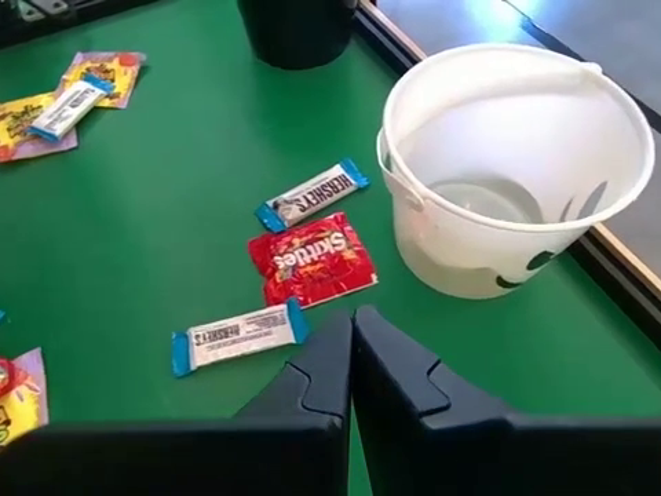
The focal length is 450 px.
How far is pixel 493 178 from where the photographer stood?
0.366m

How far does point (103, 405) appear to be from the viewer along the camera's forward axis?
0.940 feet

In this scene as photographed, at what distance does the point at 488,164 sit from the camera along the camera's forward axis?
36.1 cm

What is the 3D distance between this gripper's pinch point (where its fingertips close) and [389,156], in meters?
0.167

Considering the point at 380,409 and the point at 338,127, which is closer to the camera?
the point at 380,409

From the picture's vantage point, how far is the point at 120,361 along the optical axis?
0.992 feet

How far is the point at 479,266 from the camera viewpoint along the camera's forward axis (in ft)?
0.909

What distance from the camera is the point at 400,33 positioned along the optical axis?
0.469 m

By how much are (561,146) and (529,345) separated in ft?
0.453

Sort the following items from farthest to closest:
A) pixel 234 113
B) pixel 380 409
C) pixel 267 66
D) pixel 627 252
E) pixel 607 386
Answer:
pixel 267 66, pixel 234 113, pixel 627 252, pixel 607 386, pixel 380 409

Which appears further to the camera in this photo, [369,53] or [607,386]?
[369,53]

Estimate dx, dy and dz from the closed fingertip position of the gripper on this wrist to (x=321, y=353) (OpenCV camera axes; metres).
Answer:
(-0.007, -0.001, -0.033)

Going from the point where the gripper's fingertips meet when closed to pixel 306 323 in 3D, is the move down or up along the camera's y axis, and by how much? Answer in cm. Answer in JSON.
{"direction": "down", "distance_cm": 3.4}

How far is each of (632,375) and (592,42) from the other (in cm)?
209.0

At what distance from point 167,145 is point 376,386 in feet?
1.277

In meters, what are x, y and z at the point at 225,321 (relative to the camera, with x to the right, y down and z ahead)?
(-0.074, 0.052, 0.311)

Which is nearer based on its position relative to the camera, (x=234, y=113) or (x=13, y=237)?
(x=13, y=237)

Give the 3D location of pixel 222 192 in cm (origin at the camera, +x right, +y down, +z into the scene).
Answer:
(-9.3, -4.8, 38.1)

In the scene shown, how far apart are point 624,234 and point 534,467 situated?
161.2 centimetres

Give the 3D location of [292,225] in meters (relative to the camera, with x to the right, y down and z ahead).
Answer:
(-0.031, -0.018, 0.361)

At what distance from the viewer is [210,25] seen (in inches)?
20.21

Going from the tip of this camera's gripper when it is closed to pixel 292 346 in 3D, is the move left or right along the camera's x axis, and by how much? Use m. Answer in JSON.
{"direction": "left", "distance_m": 0.032}

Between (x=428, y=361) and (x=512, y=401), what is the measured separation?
0.820ft

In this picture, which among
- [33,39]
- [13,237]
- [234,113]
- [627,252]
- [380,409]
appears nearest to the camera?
[380,409]

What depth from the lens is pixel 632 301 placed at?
1.029 feet

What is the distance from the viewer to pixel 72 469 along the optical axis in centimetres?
3.4

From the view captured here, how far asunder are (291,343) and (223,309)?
0.058m
